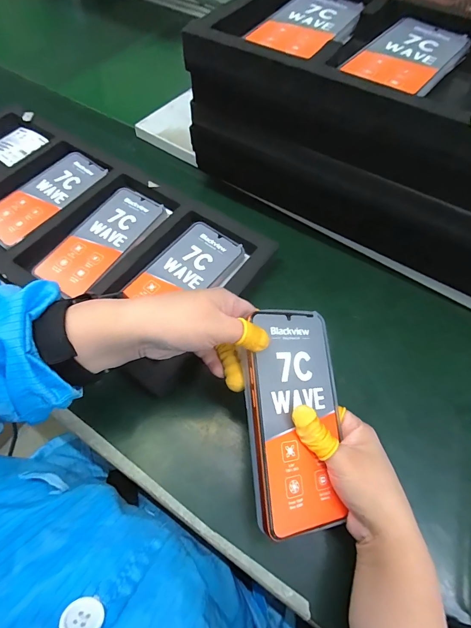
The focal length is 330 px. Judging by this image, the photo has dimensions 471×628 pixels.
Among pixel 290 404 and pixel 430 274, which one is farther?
pixel 430 274

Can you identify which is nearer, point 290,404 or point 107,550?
point 107,550

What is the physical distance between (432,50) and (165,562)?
1.636 feet

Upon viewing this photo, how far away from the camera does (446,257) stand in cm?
36.3

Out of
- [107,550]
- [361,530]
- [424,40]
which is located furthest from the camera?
[424,40]

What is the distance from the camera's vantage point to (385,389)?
1.106 feet

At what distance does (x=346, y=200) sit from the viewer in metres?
0.367

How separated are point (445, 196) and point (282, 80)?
6.93 inches

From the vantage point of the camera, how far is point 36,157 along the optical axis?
464 millimetres

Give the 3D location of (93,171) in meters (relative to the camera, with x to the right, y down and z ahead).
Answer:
(-0.197, -0.196, 0.463)

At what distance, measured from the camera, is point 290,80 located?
0.963 feet

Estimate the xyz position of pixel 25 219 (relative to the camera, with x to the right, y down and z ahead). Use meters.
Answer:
(-0.266, -0.119, 0.418)

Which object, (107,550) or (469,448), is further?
(469,448)

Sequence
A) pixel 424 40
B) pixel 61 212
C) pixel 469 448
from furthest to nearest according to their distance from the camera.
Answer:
pixel 61 212 > pixel 424 40 > pixel 469 448

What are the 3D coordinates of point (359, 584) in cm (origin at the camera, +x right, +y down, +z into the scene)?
(8.8, 19.1, 23.0)

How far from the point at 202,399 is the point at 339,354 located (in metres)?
0.152

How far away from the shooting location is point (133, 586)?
17.8 centimetres

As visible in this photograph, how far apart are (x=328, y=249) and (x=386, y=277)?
79 millimetres

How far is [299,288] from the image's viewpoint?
0.403 m

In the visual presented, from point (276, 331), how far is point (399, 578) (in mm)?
179

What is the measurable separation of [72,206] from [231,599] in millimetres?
465

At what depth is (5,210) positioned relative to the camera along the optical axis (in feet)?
1.381

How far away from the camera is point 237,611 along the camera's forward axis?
286 millimetres
